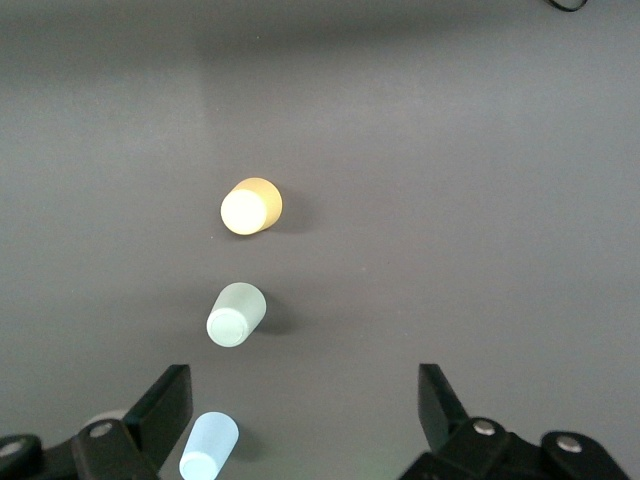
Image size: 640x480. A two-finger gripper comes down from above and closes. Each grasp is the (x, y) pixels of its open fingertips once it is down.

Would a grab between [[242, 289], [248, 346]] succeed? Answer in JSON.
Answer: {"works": true}

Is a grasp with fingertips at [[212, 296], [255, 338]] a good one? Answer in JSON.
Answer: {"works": true}

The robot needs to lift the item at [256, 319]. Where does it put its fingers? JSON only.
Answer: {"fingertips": [[209, 301], [259, 332]]}

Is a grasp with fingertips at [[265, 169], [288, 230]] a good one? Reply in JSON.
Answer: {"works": false, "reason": "slips"}

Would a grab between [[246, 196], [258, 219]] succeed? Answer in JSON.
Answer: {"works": false, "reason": "too_narrow"}

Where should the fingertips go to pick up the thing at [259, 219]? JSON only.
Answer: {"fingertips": [[236, 180], [267, 235]]}

